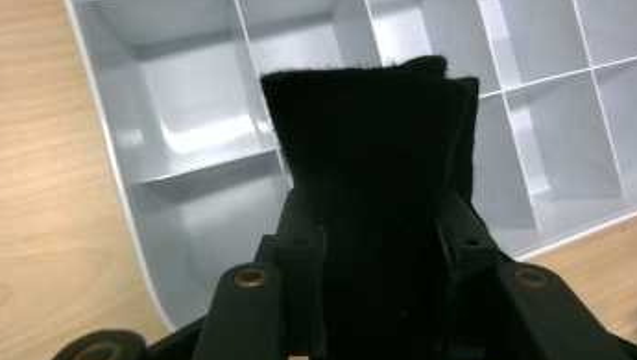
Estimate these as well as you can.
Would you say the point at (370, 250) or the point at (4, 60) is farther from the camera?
The point at (4, 60).
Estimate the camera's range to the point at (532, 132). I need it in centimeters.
27.2 centimeters.
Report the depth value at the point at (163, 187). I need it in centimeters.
19.8 centimeters.
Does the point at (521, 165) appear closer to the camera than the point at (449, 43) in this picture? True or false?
True.
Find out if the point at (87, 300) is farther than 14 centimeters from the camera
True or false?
True.
